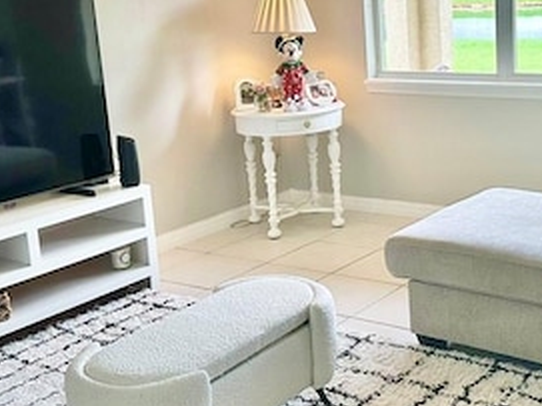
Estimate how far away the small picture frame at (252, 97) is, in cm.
464.1
